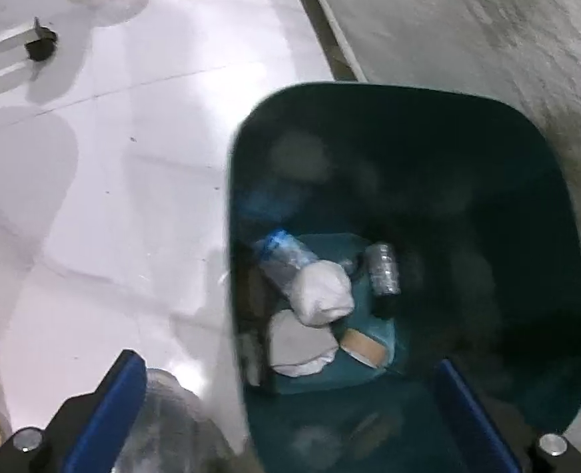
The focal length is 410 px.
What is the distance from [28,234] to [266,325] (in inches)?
12.16

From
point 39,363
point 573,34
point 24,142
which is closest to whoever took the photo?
point 573,34

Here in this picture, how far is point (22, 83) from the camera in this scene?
464 mm

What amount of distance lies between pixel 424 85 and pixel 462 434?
1.016ft

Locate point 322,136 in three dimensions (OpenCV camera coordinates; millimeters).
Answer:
(19, -60, 241)

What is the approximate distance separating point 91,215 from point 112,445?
1.383ft

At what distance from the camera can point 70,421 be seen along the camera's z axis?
0.239 ft

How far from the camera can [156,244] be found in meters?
0.456

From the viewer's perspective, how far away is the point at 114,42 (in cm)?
50.4

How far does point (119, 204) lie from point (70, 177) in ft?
0.251

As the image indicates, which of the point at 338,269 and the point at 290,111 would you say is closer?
the point at 290,111

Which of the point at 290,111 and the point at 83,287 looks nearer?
the point at 290,111

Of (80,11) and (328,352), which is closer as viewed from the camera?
(328,352)

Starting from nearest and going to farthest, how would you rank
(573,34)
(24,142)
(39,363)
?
1. (573,34)
2. (39,363)
3. (24,142)

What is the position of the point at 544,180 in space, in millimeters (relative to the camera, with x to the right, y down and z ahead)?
(165, -37, 228)

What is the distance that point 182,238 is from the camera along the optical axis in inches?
18.23

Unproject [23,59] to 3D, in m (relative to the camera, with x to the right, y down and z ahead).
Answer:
(-0.394, -0.265, 0.471)

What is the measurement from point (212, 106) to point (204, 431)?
0.395 metres

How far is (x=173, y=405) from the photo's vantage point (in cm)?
40.5

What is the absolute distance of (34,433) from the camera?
6.5cm

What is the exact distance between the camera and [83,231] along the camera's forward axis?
0.441 m

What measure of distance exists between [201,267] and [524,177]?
0.347 m

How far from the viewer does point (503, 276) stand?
0.937 ft
